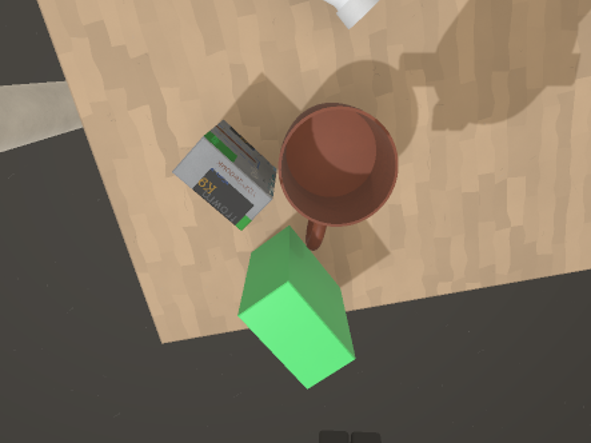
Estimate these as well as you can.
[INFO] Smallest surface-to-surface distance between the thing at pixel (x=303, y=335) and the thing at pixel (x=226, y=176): 3.9 centimeters
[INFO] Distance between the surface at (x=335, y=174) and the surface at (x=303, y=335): 13.5 centimeters
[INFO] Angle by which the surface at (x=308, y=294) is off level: 89 degrees
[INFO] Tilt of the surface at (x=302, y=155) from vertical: 90 degrees
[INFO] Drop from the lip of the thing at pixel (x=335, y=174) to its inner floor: 6.1 centimeters
